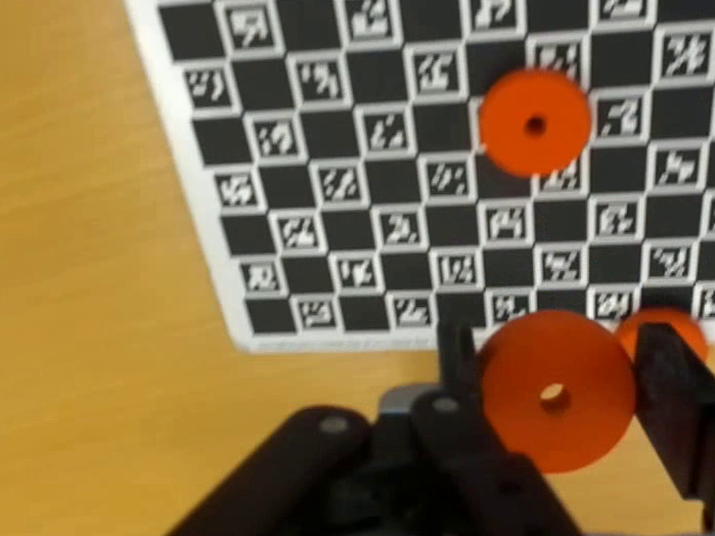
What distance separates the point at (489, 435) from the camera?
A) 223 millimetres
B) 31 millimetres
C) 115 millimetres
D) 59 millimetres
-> C
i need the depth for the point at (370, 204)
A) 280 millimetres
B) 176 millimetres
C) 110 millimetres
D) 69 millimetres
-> A
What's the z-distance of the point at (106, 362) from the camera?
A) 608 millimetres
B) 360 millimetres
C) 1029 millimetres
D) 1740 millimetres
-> B
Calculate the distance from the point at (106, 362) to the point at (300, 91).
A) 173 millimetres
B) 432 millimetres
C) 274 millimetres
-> A
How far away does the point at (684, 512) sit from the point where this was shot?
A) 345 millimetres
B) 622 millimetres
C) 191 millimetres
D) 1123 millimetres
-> A
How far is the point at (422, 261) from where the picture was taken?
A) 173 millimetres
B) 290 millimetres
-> B
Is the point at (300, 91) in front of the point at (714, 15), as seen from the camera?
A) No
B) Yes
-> A
